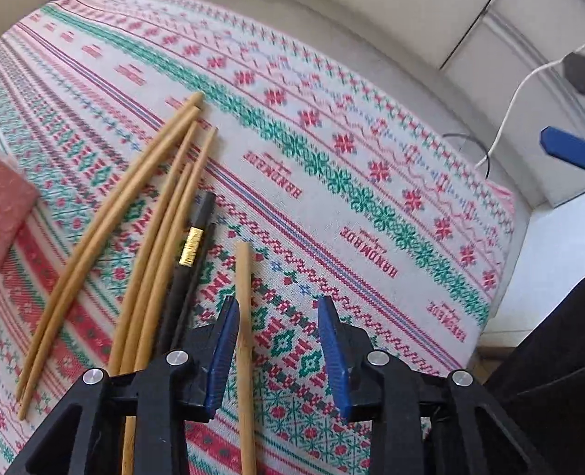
What distance is the point at (261, 208) from the camera at? Answer in a sentence.
The camera sees the point at (261, 208) at a depth of 15.3 cm.

Checking: how far is the point at (428, 138) from my camera right now? Answer in a sentence.
The point at (428, 138) sits 18.8 cm from the camera.

What's the z-distance of the point at (512, 321) from the camera? Answer in a sentence.
The point at (512, 321) is at a depth of 38.1 cm.

What's the straight distance from the point at (320, 469) over to the point at (98, 183)? Answer in a sentence.
In the real scene, the point at (320, 469) and the point at (98, 183) are separated by 20.9 cm, point to point.

what depth is the point at (451, 202) at
Answer in a sentence.
The point at (451, 202) is at a depth of 17.6 cm.

What depth would a depth sensor at the camera report for the point at (98, 183)? Answer in a sentence.
The image puts the point at (98, 183) at a depth of 14.0 cm.

Looking at this photo, what's the depth of the point at (285, 207)? Answer in a sentence.
Relative to the camera, the point at (285, 207) sits at a depth of 15.5 cm.

please estimate depth for the point at (320, 469)
Answer in a sentence.
The distance between the camera and the point at (320, 469) comes out to 11.7 cm.

